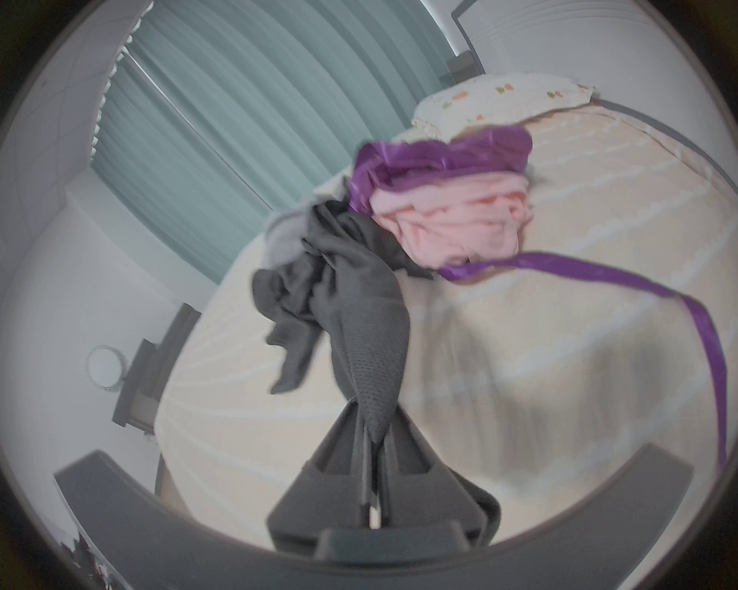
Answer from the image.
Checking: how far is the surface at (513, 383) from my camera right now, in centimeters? About 11.4 cm
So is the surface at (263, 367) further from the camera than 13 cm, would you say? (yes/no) Yes
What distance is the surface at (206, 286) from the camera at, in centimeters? About 221.2 cm
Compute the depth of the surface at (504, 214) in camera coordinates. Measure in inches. About 5.8 in
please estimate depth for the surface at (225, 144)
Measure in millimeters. About 1053 mm
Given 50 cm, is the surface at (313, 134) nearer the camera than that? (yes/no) No
